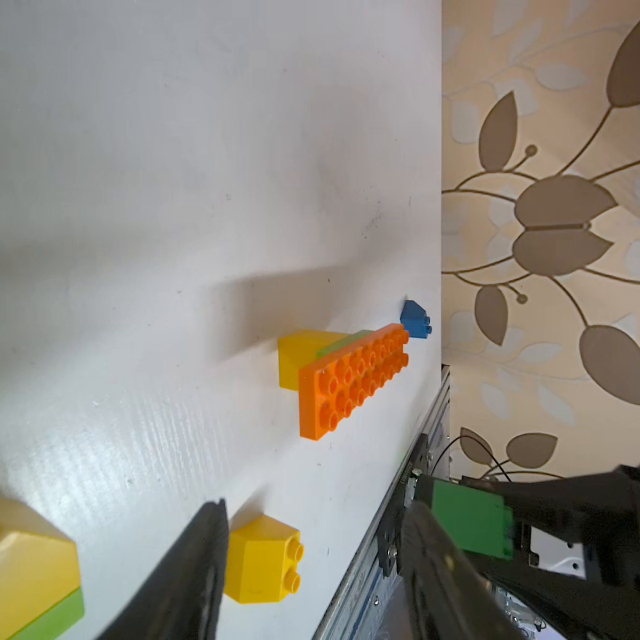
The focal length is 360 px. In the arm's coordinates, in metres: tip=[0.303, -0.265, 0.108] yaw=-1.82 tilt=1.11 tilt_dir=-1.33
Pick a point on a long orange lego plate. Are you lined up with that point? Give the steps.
Long orange lego plate: pixel (340, 378)
Where the gripper would land if lowered vertically: (113, 452)
Offset right in the picture ≈ 0.076 m
Offset up in the picture ≈ 0.020 m
Picture right, in the arm's axes = (cos(yaw), sin(yaw)) = (cos(-1.82), sin(-1.82)) = (-0.247, -0.969)
Picture up, in the arm's axes = (-sin(yaw), cos(yaw)) = (0.969, -0.247)
Move = offset right * picture right + offset up * picture up = 0.076 * (-0.247, -0.969) + 0.020 * (0.969, -0.247) = (0.001, -0.079) m
Target = tip + move = (0.303, -0.265) + (0.001, -0.079) = (0.304, -0.344) m
Length of the move = sqrt(0.001^2 + (-0.079)^2) = 0.079 m
Lined up (within 0.02 m)? 0.079 >= 0.02, so no
